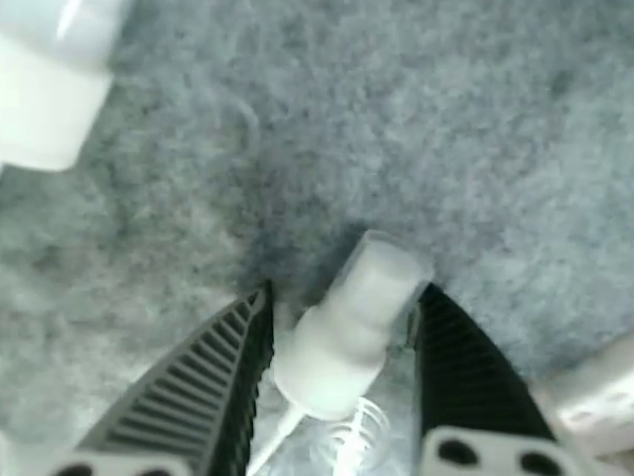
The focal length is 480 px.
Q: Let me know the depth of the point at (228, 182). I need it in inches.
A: About 4.0 in.
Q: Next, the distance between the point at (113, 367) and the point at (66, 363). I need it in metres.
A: Approximately 0.011 m.
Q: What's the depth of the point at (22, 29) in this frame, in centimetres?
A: It's roughly 7.2 cm from the lens.
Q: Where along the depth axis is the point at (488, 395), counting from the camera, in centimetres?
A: The point at (488, 395) sits about 9.0 cm away.
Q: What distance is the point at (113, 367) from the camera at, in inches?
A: 4.9 in.
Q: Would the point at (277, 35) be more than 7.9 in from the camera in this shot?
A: no
